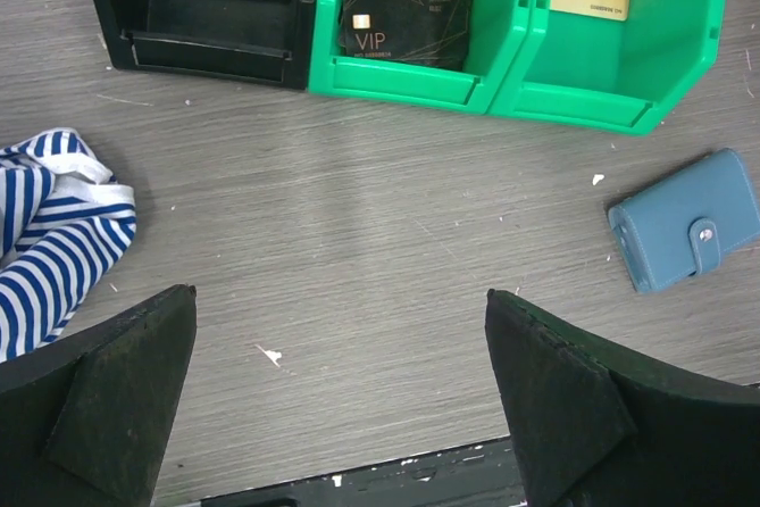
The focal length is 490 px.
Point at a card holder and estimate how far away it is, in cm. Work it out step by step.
Position in the image: (690, 219)
Endpoints: (623, 257), (753, 192)
Size in the image = √((753 − 623)² + (257 − 192)²) = 145 px
Actual size ≈ 11.0 cm
Distance from the camera = focal length × actual size / size in the image = 490 × 11.0 / 145 = 37.2 cm
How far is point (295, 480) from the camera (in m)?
0.370
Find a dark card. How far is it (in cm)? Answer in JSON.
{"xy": [406, 13], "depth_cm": 33.2}
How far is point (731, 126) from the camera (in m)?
0.382
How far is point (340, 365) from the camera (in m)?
0.365
